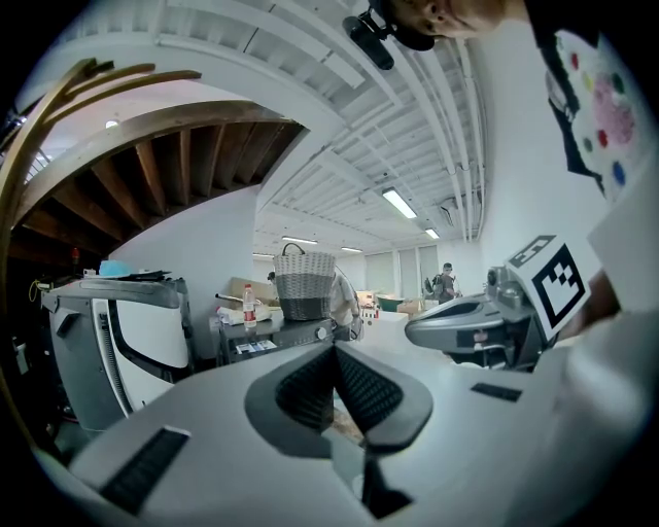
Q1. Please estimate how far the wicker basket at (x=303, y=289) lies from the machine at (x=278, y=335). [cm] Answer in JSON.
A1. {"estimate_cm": 30.2}

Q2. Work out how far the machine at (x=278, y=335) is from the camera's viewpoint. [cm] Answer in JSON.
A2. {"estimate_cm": 67.3}

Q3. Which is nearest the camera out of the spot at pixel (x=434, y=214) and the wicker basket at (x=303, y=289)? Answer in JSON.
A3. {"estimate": "wicker basket at (x=303, y=289)"}

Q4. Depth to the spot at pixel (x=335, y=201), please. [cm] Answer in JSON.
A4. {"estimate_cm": 285.8}

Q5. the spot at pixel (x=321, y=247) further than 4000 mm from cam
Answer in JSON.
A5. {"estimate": true}

